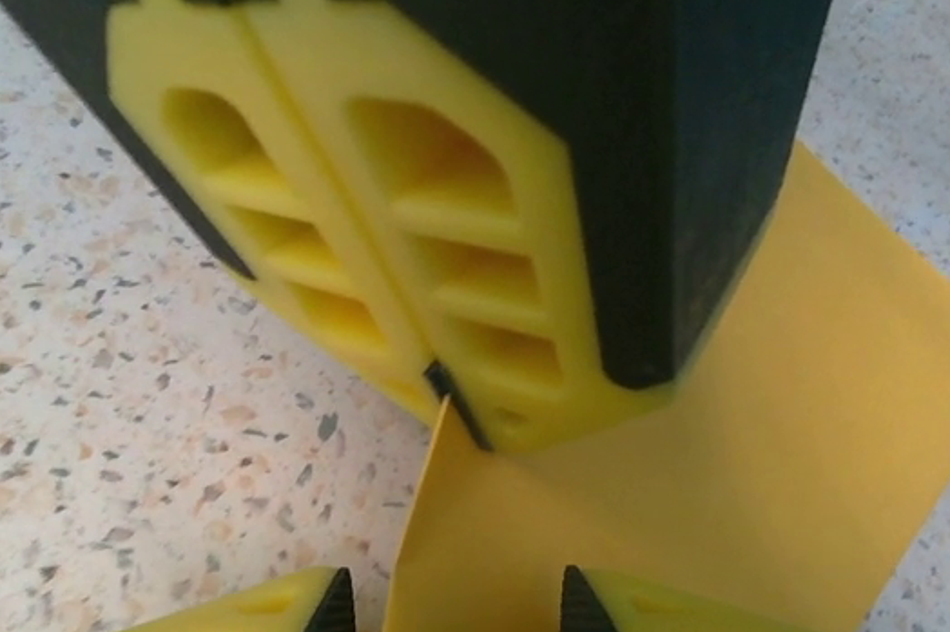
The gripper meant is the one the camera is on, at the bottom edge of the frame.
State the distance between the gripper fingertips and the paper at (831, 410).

7.8 centimetres

